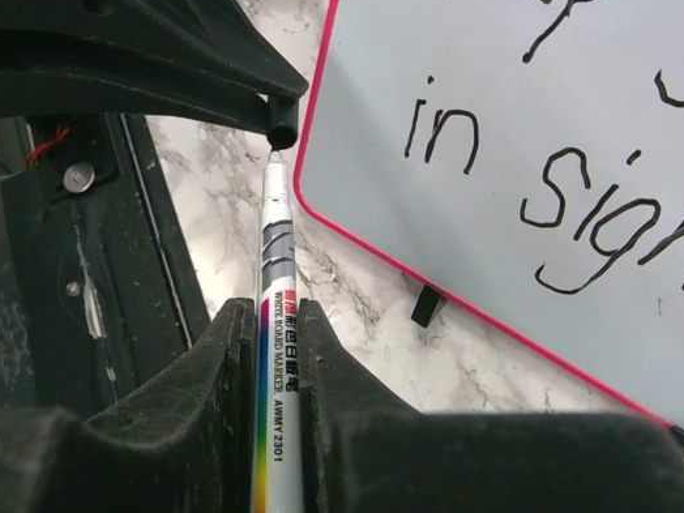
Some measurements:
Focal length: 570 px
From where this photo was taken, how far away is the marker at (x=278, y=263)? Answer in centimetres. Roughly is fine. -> 15 cm
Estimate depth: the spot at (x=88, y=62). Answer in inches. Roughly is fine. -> 6 in
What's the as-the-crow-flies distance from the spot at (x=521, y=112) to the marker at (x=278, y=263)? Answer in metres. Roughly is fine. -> 0.20 m
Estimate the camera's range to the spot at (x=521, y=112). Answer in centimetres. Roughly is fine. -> 30 cm
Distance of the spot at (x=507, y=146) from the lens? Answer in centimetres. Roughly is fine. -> 32 cm
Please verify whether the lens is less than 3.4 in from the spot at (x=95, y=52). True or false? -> false
